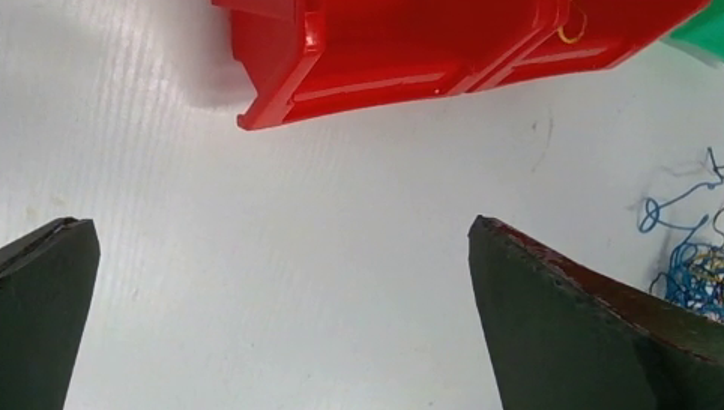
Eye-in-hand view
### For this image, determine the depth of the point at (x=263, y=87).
24.8cm.

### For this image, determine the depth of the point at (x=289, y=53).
22.3cm.

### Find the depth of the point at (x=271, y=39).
23.7cm.

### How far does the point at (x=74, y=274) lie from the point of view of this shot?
12.8cm.

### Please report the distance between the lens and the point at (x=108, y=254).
27.7cm.

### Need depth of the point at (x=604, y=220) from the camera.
49.6cm.

